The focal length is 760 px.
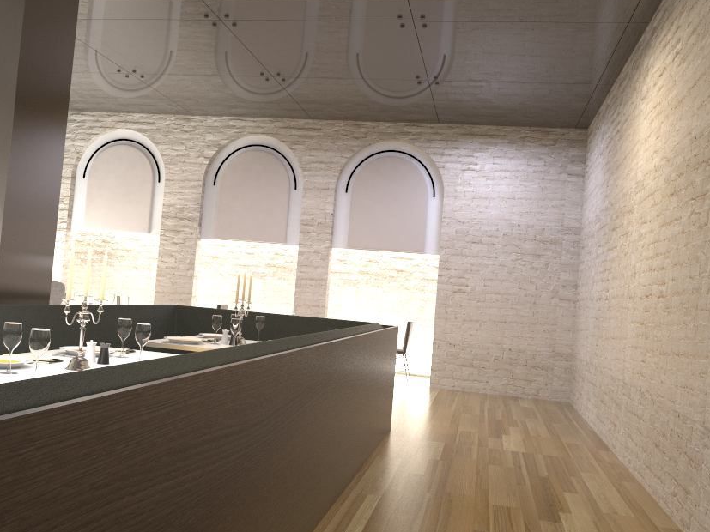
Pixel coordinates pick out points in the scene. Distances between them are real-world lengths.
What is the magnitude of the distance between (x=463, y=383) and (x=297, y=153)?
4234 millimetres

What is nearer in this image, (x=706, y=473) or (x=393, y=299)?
(x=706, y=473)

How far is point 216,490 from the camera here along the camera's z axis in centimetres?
241

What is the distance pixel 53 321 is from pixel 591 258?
663 cm

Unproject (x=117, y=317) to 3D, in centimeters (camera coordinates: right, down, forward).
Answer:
(-198, 43, 626)

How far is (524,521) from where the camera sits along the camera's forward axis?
4.53 meters

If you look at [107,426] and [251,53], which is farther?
[251,53]

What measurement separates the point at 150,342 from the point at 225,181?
6.40 metres

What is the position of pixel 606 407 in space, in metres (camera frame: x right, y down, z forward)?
(2.49, 1.40, 7.64)

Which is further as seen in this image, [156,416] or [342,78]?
[342,78]

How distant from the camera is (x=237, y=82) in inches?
385

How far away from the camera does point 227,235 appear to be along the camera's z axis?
11.8 metres

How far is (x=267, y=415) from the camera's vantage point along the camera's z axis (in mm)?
2932

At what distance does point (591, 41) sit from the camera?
7.38 meters

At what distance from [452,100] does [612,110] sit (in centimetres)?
208

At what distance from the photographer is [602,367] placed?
808 centimetres

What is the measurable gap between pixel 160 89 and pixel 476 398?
603 cm

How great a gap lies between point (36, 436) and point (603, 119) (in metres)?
9.02

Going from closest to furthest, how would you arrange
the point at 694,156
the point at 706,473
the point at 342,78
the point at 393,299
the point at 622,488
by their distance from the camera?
the point at 706,473 → the point at 694,156 → the point at 622,488 → the point at 342,78 → the point at 393,299

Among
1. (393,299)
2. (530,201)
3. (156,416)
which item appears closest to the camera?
(156,416)

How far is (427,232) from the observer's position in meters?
11.3

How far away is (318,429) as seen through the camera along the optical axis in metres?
3.92

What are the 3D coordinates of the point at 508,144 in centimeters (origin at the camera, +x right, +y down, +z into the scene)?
(222, -176, 1106)
